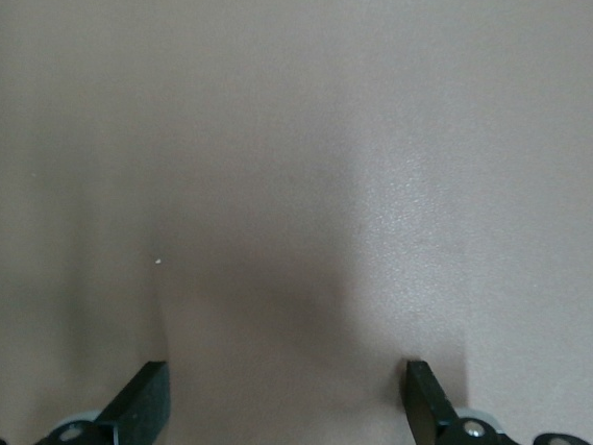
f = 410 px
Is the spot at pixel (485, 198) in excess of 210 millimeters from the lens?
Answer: no
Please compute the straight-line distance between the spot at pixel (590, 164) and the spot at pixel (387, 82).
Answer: 80 millimeters
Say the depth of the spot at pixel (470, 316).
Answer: 142 millimeters
